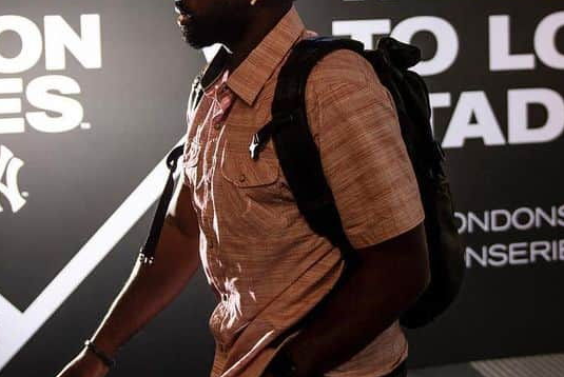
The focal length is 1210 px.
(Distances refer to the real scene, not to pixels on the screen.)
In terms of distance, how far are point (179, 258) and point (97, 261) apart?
2.63 metres

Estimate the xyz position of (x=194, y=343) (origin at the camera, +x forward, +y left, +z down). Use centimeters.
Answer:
(476, 34, 61)

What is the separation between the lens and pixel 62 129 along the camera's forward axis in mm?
4559

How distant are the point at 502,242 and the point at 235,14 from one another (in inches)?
132

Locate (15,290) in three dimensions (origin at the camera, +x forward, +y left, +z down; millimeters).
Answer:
(4590, 1010, 385)

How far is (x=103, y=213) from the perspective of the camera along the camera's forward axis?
4.62m

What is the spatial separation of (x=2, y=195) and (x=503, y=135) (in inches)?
78.7

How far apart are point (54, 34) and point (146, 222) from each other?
0.79m

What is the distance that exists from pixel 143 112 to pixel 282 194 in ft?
9.77

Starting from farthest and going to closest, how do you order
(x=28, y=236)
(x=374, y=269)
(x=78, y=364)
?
(x=28, y=236), (x=78, y=364), (x=374, y=269)

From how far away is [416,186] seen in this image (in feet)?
5.49

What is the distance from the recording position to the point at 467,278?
496 cm

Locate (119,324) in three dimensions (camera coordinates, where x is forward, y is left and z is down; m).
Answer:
(2.03, 0.27, 0.23)

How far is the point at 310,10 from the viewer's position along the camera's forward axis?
4.70m

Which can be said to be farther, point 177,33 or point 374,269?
point 177,33

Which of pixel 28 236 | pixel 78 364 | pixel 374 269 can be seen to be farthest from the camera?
pixel 28 236

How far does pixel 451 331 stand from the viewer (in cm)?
496

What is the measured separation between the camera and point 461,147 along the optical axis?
16.0 ft

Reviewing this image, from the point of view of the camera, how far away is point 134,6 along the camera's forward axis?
179 inches

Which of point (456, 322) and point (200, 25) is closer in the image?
point (200, 25)

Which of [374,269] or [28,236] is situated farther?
[28,236]

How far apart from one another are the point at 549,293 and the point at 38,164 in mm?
2157

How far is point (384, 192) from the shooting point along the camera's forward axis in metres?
1.63
